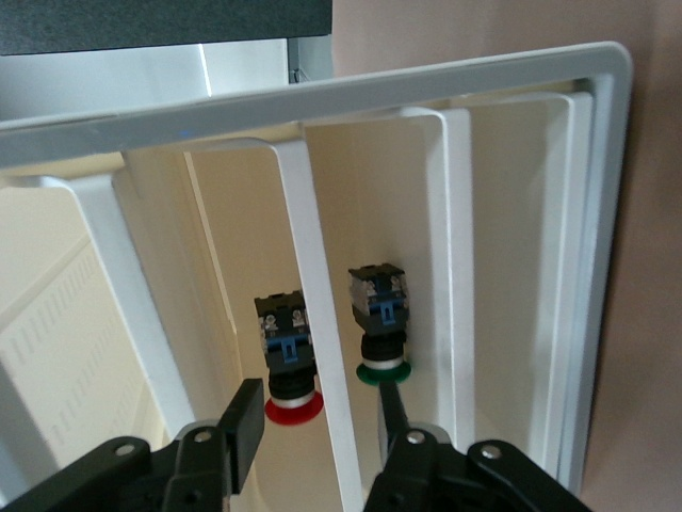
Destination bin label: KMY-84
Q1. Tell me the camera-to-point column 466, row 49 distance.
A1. 29.5 centimetres

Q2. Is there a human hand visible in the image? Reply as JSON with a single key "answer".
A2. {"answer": "no"}

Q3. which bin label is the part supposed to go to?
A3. It should go to the bin labelled KMY-84.

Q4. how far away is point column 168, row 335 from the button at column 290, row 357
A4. 8.7 centimetres

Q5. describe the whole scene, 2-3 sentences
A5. A pale bin with several dividers fills most of the view, with a plain pinkish-brown surface to its right. Two black switch-like parts with blue details sit in separate compartments, one with a red end and the other with a green end. Two black gripper fingers reach in from the bottom edge.

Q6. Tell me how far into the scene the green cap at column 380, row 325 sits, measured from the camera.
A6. 26.7 centimetres

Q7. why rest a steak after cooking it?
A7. Resting lets the juices settle back into the meat so less runs out when you cut it.

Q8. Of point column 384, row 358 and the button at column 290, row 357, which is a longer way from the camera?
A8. point column 384, row 358

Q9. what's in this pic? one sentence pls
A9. A wrist camera view of black gripper fingers over a light-coloured divided tray holding two black push-button switches, one with a red end and one with a green end.

